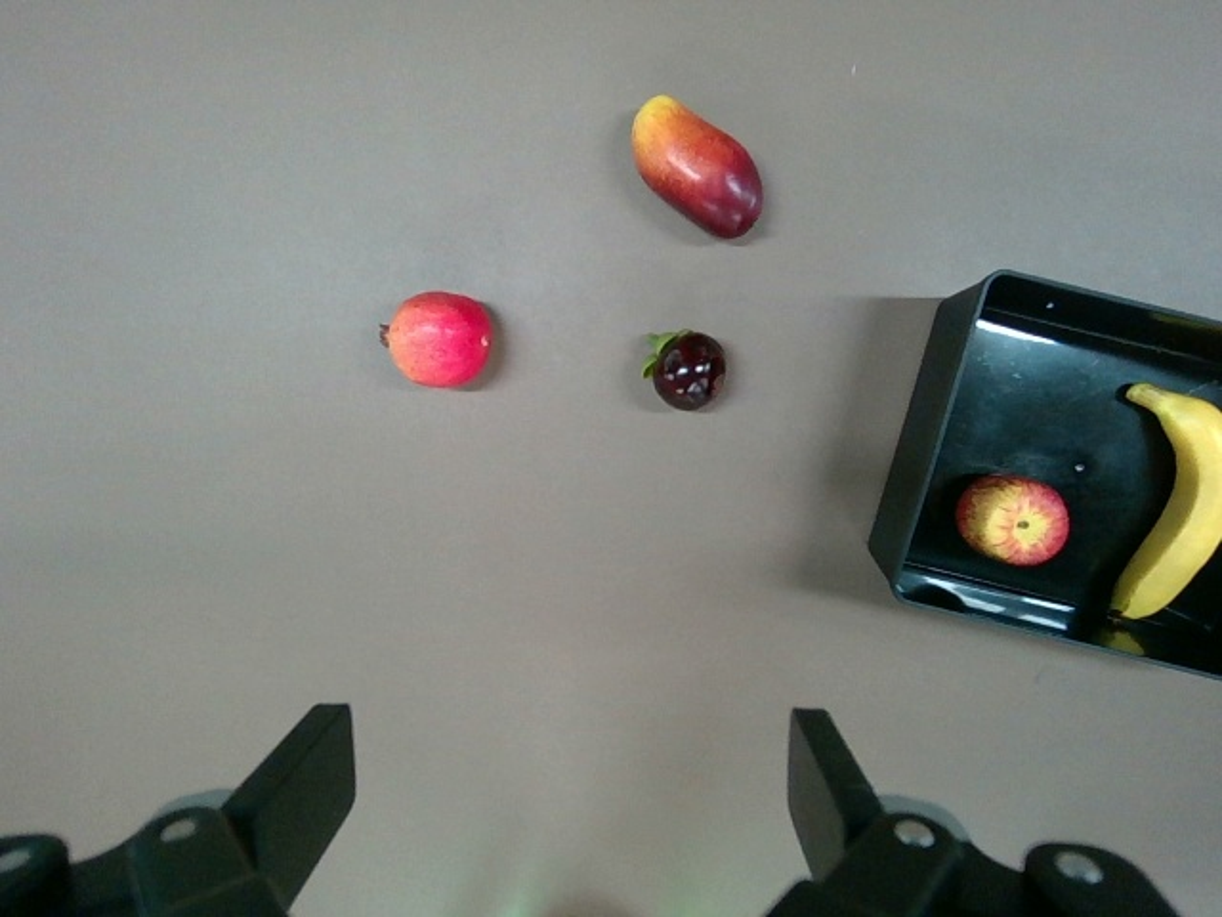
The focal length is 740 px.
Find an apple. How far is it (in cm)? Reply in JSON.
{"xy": [1011, 520], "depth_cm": 55.7}
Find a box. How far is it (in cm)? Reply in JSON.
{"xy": [917, 480], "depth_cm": 53.5}
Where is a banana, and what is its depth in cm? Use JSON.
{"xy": [1169, 509], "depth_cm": 59.6}
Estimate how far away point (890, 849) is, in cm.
10.1
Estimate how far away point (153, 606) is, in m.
0.674
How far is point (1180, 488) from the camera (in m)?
0.588
